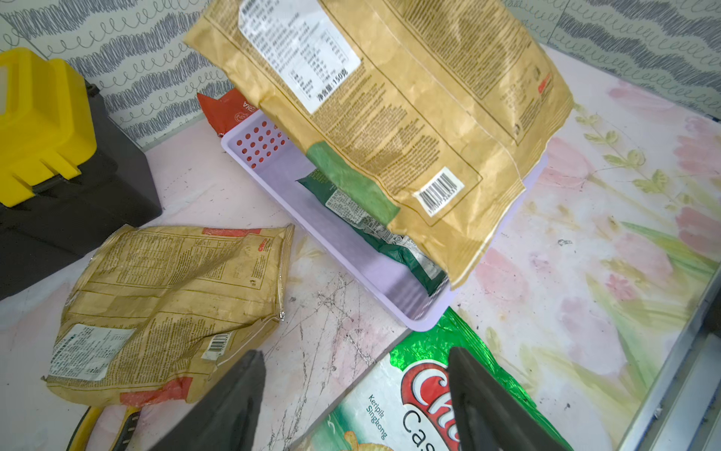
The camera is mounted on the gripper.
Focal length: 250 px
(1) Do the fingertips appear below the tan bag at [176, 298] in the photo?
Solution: yes
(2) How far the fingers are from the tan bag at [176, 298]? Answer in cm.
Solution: 28.8 cm
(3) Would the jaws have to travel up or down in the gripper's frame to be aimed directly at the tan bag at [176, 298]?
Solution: down
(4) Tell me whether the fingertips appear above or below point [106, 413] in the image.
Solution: above
